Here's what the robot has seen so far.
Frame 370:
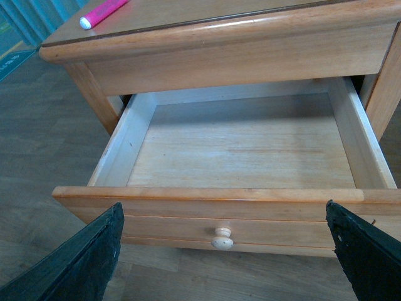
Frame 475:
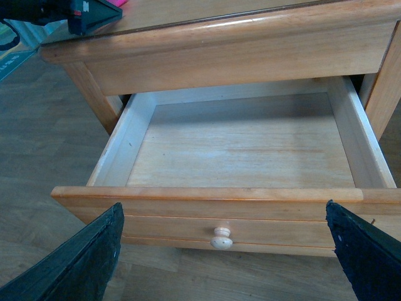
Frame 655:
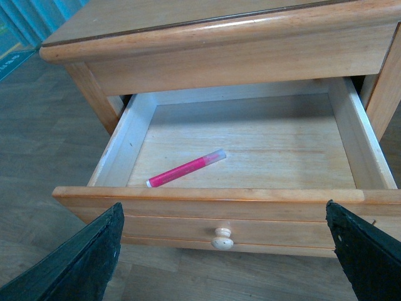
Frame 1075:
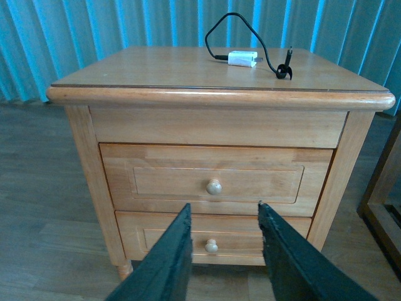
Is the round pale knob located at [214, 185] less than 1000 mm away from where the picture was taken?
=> Yes
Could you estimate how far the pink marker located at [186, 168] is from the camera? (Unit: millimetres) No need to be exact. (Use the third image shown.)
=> 391
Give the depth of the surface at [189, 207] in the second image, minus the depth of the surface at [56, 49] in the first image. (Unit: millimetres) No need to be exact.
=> -56
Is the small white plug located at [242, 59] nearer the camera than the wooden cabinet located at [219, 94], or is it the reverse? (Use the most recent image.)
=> wooden cabinet
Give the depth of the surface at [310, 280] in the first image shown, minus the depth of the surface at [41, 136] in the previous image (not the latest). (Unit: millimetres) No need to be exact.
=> -543
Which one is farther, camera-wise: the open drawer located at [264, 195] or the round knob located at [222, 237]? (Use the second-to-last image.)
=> round knob
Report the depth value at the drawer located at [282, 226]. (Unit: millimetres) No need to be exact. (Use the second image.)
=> 255
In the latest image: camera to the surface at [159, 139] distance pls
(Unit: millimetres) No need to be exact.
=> 372
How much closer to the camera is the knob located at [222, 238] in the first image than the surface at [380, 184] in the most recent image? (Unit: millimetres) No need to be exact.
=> 455
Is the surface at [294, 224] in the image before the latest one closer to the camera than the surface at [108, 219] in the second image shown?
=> No
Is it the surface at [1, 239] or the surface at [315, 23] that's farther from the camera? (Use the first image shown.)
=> surface at [1, 239]
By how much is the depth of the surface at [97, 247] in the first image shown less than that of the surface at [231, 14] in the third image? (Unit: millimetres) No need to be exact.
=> 183
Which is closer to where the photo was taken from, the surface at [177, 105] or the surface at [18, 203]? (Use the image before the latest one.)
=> surface at [177, 105]
